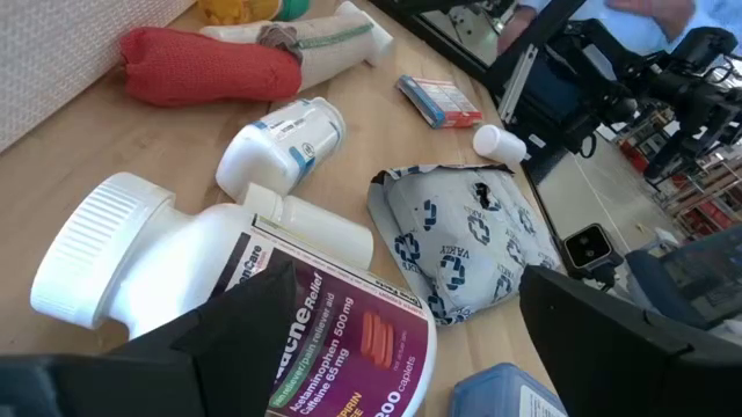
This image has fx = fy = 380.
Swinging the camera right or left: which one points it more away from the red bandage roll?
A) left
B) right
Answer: B) right
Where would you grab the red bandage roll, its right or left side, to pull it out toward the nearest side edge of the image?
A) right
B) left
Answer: B) left
